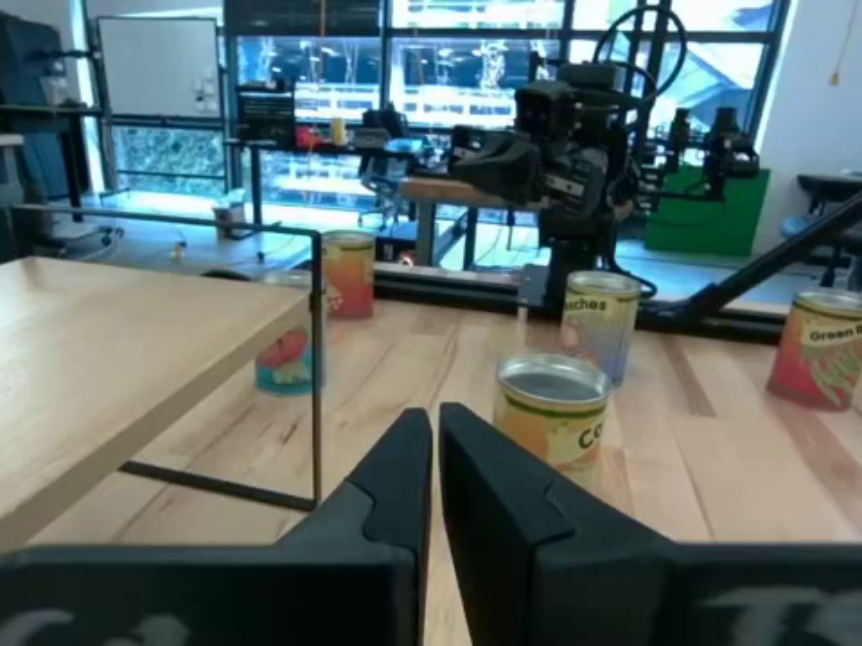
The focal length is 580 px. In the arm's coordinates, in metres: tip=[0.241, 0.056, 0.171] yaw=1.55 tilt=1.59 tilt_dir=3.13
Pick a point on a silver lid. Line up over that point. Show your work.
Silver lid: at (573, 383)
Spot straight below the gripper: (416, 596)
Offset right in the picture ≈ 0.109 m
Offset up in the picture ≈ 0.222 m
Picture right, in the arm's axes = (cos(yaw), sin(yaw)) = (cos(1.55), sin(1.55)) = (0.021, 1.000)
Picture up, in the arm's axes = (-sin(yaw), cos(yaw)) = (-1.000, 0.021)
Move = offset right × picture right + offset up × picture up = 0.109 × (0.021, 1.000) + 0.222 × (-1.000, 0.021) = (-0.220, 0.114) m
Target = tip + move = (0.241, 0.056) + (-0.220, 0.114) = (0.021, 0.170) m
Length of the move = √((-0.220)² + 0.114²) = 0.248 m
Lined up already (within 0.02 m)? 0.248 ≥ 0.02, so no
